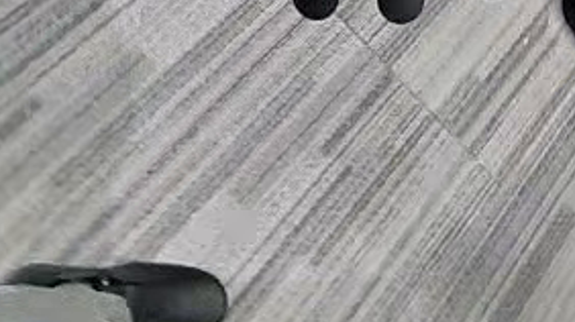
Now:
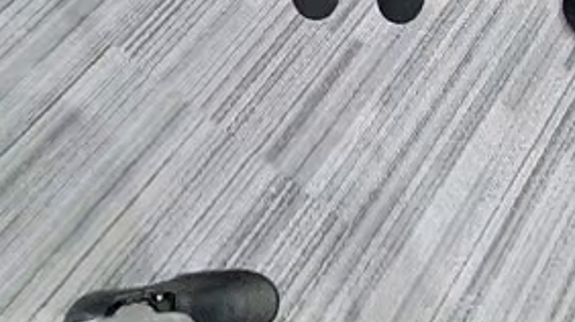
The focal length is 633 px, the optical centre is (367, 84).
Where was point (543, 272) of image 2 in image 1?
out of view
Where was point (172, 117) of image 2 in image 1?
out of view
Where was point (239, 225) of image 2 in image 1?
out of view
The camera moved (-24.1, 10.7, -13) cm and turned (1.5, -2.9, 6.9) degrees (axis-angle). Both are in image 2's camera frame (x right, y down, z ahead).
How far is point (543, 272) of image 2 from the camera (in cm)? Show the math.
Match in image 1: out of view, so can't triangulate
Estimated depth ≈ 69.0 cm
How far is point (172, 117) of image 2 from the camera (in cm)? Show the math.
Match in image 1: out of view, so can't triangulate
Estimated depth ≈ 60.1 cm
